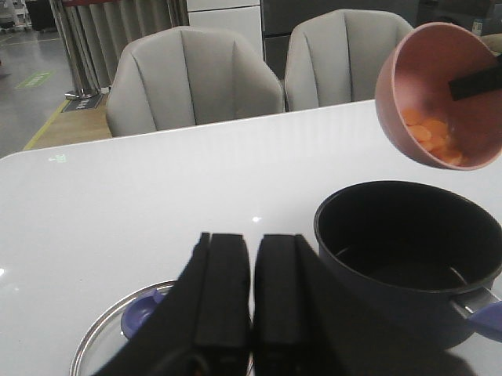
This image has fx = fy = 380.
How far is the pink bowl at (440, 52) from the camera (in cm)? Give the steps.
True size: about 12.9 cm
Opposite edges: (438, 23), (438, 167)
Apparent size = 167 - 23 = 144 px
Depth = focal length * true size / apparent size = 380 * 12.9 / 144 = 34.0 cm
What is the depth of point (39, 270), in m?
0.494
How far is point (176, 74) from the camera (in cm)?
113.3
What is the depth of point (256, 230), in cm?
52.8
